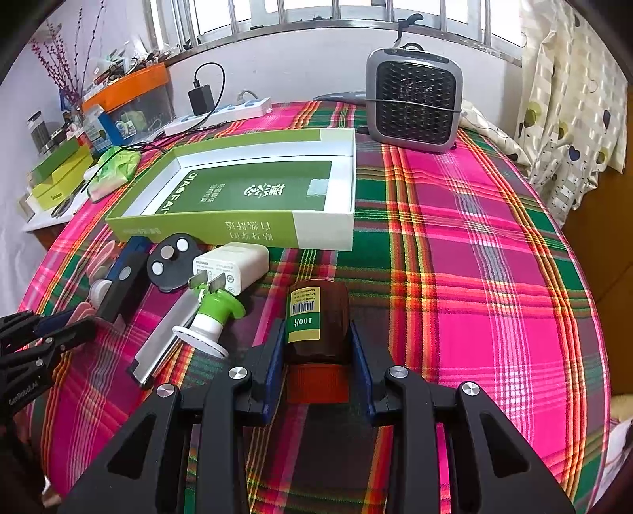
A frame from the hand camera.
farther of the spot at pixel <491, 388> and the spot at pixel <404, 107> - the spot at pixel <404, 107>
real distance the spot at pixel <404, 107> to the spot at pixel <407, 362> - 261 mm
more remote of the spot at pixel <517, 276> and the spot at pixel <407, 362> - the spot at pixel <517, 276>
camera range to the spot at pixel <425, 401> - 62 mm
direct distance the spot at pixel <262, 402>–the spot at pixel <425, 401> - 52 mm
